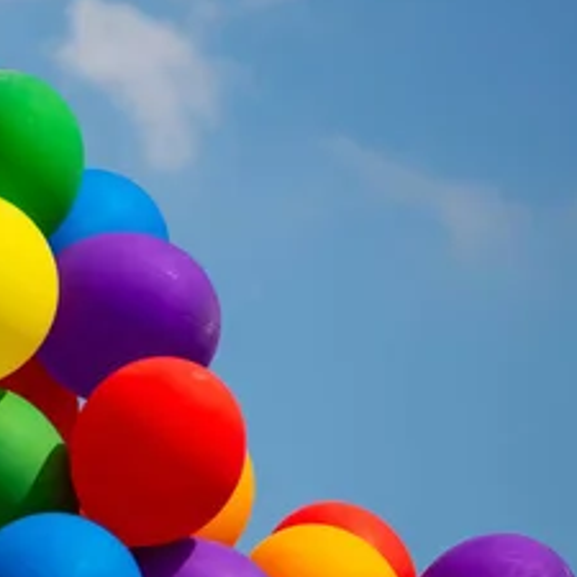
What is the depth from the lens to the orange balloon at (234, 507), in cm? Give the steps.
Edge pixels: (247, 453), (195, 536)
True size parallel to the image plane ≈ 39.1 cm
Size in pixels = √((247 − 195)² + (536 − 453)²) = 98 px
Focal length ≈ 2000 px
Depth = focal length × true size ÷ size in pixels = 2000 × 39.1 ÷ 98 = 798.0 cm
